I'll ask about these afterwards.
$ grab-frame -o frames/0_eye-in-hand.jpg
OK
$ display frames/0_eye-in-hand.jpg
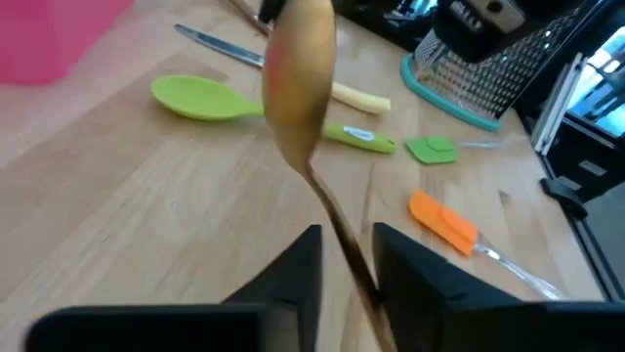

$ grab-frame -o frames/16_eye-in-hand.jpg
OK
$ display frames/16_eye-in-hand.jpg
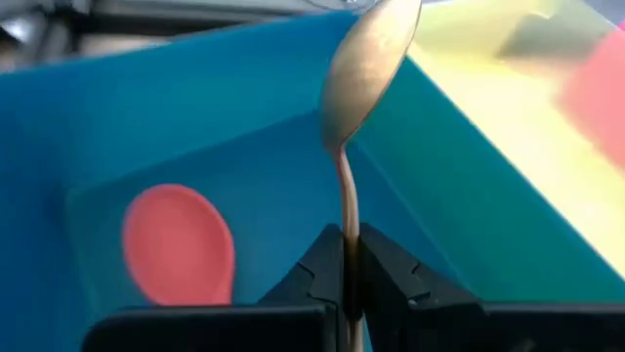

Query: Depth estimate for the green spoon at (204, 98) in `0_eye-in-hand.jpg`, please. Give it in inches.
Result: 8.8 inches, roughly.
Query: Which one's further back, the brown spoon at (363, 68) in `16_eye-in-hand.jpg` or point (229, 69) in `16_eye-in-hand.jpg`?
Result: I think point (229, 69) in `16_eye-in-hand.jpg`.
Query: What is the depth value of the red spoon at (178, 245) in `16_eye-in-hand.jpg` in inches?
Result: Depth: 5.7 inches.
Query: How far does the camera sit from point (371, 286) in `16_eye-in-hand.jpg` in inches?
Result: 3.2 inches or so.
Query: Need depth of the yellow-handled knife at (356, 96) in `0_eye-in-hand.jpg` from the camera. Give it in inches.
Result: 12.3 inches, roughly.
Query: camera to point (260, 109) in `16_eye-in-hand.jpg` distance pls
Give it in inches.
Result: Roughly 7.8 inches.
